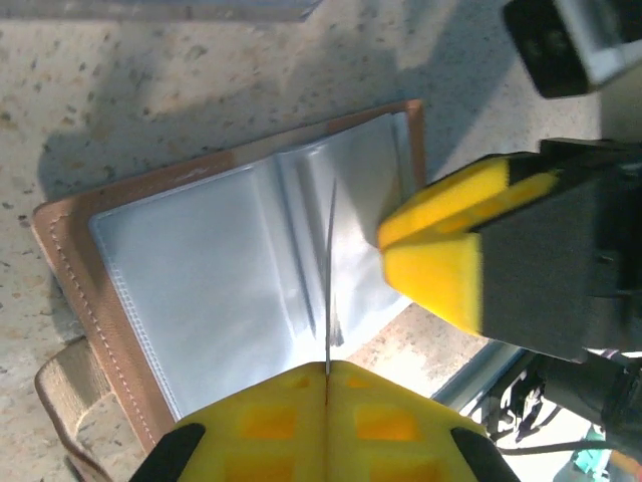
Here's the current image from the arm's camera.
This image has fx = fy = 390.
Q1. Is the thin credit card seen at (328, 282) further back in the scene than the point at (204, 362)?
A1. Yes

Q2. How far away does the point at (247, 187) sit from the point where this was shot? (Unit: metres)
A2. About 0.129 metres

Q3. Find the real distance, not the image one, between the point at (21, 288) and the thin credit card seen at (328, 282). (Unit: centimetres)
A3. About 10.1 centimetres

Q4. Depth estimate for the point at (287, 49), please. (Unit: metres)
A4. About 0.137 metres

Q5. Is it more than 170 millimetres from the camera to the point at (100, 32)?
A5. No

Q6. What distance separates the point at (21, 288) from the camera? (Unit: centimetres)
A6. About 10.3 centimetres

